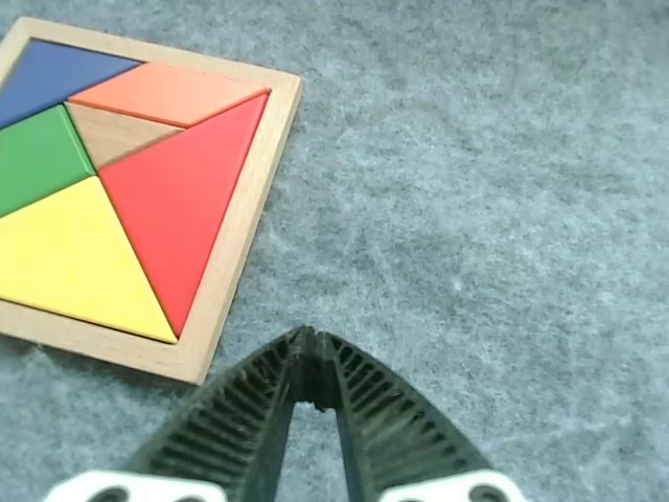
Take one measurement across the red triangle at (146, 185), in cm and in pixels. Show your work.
Physical size ≈ 4.7 cm
Endpoints: (101, 169), (224, 215)
Apparent size = √((224 - 101)² + (215 - 169)²) = 131 px
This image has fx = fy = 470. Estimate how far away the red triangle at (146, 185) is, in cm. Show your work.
Depth = focal length × physical size / apparent size = 470 × 4.7 / 131 = 16.9 cm
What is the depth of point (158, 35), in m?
0.202
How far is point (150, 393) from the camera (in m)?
0.149
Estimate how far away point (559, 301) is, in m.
0.163
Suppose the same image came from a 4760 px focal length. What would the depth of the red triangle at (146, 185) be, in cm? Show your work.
Depth = focal length × physical size / apparent size = 4760 × 4.7 / 131 = 170.8 cm
